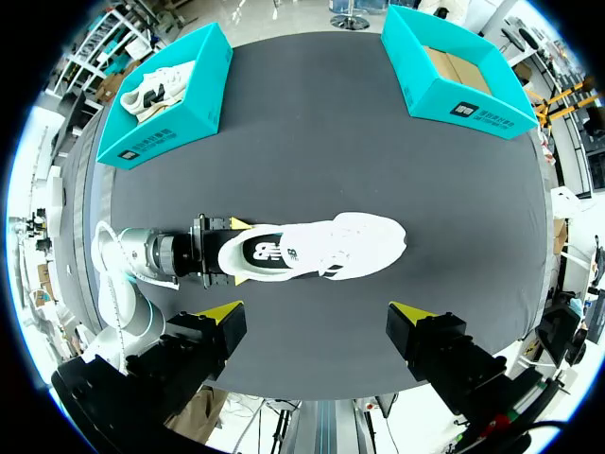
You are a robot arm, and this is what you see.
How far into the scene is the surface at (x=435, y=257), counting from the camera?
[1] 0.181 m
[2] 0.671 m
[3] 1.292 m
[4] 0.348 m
4
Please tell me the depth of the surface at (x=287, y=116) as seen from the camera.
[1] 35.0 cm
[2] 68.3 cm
1
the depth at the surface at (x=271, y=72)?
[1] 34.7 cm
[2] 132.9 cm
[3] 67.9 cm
1
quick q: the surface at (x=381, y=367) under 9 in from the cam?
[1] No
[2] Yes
1
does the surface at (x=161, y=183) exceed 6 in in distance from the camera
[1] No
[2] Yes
2
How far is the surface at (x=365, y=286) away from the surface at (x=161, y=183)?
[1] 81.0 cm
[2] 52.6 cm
2
